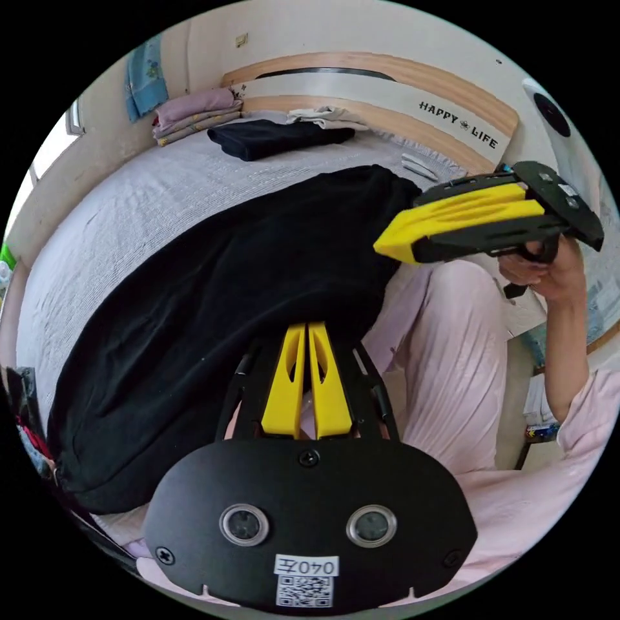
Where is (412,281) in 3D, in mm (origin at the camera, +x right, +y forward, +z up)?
(175, 288, 62)

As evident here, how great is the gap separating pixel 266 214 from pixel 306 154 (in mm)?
485

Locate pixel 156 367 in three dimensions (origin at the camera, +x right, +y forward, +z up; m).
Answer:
(-0.196, 0.173, -0.064)

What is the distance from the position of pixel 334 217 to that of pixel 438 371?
1.000 ft

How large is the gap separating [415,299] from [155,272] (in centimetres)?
41.8

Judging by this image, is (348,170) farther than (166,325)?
Yes

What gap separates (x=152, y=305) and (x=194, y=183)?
467 millimetres

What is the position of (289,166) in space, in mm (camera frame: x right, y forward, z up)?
(-70, 444, 456)

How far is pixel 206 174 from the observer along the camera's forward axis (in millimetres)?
423

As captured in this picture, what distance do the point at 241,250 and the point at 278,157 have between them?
1.693 ft

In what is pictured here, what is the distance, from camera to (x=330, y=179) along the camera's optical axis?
0.316 m

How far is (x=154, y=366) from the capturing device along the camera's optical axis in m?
0.172

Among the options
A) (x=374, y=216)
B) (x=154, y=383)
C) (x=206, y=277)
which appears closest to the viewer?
(x=154, y=383)

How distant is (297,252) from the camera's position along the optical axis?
0.771 feet

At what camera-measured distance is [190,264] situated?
22.5cm

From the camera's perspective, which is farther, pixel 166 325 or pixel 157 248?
pixel 157 248

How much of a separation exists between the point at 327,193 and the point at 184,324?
314mm

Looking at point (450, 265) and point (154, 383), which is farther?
point (450, 265)

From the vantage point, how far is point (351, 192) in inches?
11.54

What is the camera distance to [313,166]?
45.5cm

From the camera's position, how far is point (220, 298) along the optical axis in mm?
210

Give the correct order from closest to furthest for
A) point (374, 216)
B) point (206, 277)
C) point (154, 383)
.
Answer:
point (154, 383) < point (206, 277) < point (374, 216)

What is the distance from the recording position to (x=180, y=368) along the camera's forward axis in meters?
0.172
